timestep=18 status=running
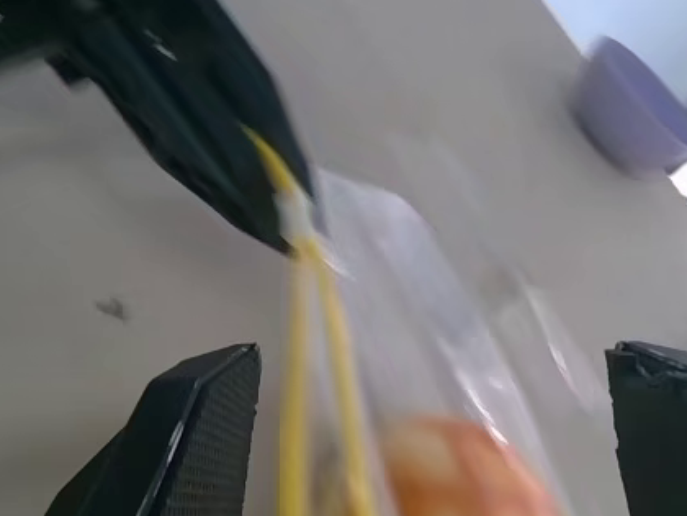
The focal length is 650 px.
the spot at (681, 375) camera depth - 7.7 cm
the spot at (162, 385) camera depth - 7.9 cm
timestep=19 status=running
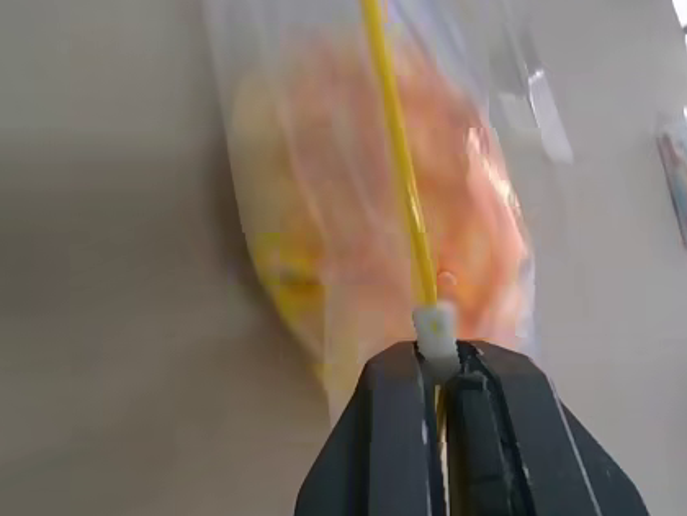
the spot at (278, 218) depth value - 13.5 cm
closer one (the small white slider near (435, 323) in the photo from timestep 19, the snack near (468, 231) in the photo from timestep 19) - the small white slider
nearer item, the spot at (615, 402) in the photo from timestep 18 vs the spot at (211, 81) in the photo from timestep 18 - the spot at (615, 402) in the photo from timestep 18
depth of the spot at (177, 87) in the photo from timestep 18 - 16.4 cm
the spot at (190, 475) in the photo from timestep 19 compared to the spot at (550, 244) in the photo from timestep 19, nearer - the spot at (190, 475) in the photo from timestep 19
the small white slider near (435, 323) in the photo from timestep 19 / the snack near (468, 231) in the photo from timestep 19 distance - 5.1 cm
